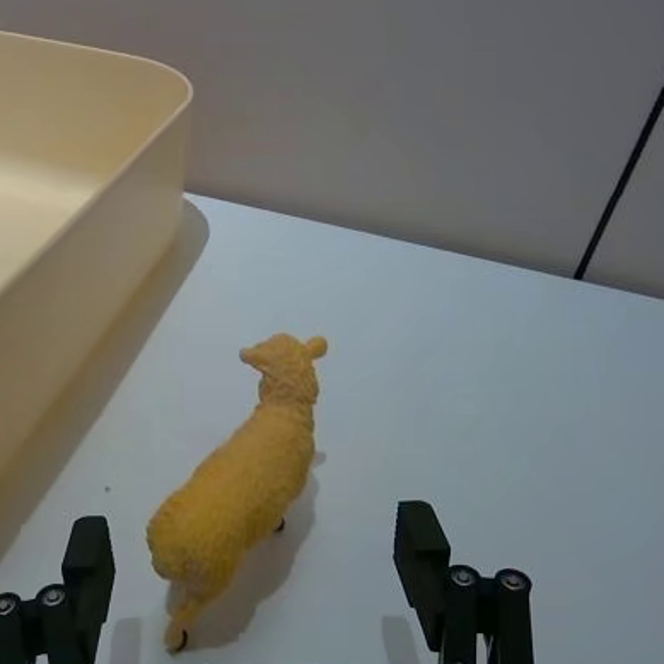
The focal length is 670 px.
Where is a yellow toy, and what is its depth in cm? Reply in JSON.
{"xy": [236, 480], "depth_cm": 18.3}
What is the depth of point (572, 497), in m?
0.259
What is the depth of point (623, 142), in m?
0.338
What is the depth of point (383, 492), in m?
0.253
